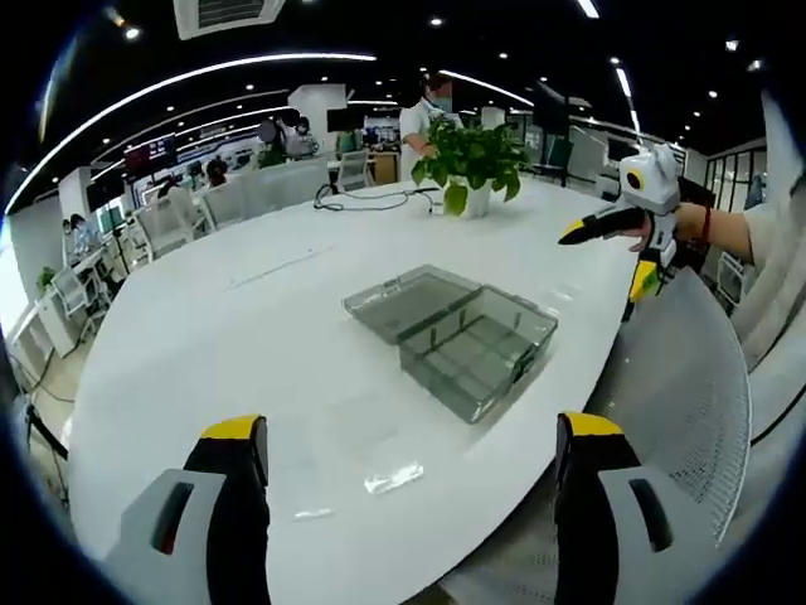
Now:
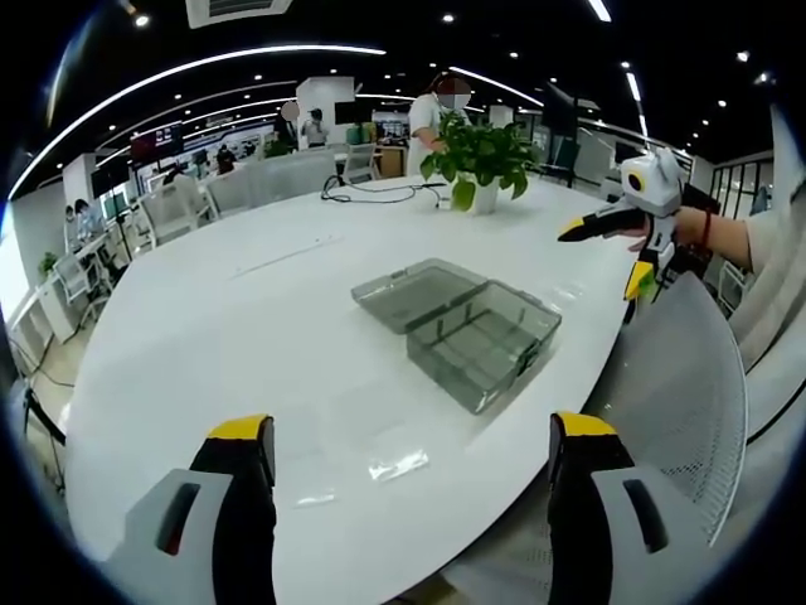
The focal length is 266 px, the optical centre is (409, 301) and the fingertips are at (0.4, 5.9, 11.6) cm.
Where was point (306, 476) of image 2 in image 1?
[300, 488]
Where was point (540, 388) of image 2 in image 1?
[538, 394]
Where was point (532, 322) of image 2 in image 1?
[528, 326]
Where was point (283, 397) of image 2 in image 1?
[278, 406]
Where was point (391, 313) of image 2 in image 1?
[383, 322]
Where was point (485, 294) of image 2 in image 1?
[479, 300]
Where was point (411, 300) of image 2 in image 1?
[403, 309]
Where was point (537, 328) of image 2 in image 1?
[533, 333]
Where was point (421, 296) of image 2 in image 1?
[414, 305]
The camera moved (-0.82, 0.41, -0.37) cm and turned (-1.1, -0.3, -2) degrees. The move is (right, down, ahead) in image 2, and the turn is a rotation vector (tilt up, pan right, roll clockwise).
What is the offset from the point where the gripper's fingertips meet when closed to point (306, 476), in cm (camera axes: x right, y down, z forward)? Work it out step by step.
In image 1: (300, 488)
Lens distortion: too large to triangulate
Estimated depth ≈ 18.1 cm
Right of the camera ≈ -9.0 cm
Down from the camera ≈ 15.1 cm
Offset = (right, down, depth) − fingertips = (-9.0, 15.1, 18.1) − (0.4, 5.9, 11.6) = (-9.4, 9.2, 6.5) cm
Between the fingers? no
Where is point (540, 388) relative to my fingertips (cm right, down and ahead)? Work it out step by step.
In image 1: (538, 394)
Lens distortion: too large to triangulate
Estimated depth ≈ 25.9 cm
Right of the camera ≈ 14.6 cm
Down from the camera ≈ 9.7 cm
Offset = (right, down, depth) − fingertips = (14.6, 9.7, 25.9) − (0.4, 5.9, 11.6) = (14.2, 3.8, 14.3) cm
Between the fingers? no
